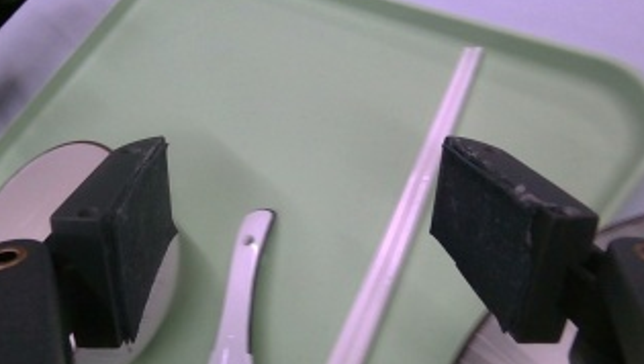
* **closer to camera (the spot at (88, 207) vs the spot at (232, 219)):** the spot at (88, 207)
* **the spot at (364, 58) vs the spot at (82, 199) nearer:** the spot at (82, 199)
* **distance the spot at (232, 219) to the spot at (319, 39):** 11.7 centimeters
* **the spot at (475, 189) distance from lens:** 9.3 centimeters
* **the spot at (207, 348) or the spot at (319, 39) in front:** the spot at (207, 348)
